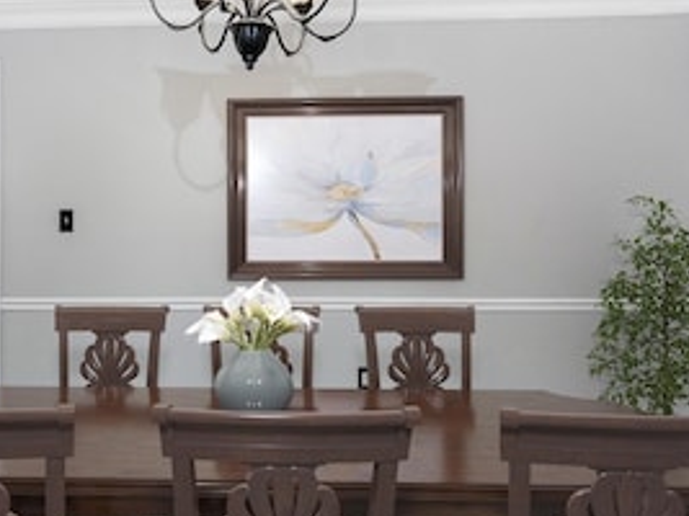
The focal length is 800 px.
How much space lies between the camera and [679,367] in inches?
158

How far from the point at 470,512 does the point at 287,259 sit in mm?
2680

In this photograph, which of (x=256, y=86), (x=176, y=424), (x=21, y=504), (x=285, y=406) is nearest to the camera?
(x=176, y=424)

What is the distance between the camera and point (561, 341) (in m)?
4.62

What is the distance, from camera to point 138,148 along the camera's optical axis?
4.34 metres

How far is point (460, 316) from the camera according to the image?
125 inches

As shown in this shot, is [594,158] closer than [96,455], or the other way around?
[96,455]

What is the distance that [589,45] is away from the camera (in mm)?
4535

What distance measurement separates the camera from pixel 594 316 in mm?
4614

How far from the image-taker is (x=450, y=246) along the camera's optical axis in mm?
4486

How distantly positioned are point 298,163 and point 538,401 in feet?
6.74

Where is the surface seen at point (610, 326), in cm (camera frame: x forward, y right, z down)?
(440, 133, 34)

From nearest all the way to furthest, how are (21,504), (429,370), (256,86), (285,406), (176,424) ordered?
(176,424), (21,504), (285,406), (429,370), (256,86)

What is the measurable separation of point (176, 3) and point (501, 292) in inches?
94.1

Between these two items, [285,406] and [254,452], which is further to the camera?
[285,406]

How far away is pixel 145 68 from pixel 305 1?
212 centimetres

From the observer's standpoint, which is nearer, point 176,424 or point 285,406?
point 176,424

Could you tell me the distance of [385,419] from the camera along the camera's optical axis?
1.46 meters

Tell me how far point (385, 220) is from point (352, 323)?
0.59 m

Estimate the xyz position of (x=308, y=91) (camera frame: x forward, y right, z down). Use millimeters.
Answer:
(4393, -213, -922)

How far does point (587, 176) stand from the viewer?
4580 mm

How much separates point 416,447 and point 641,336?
8.04ft

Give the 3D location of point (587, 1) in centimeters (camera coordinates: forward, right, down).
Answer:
(448, 127, -138)
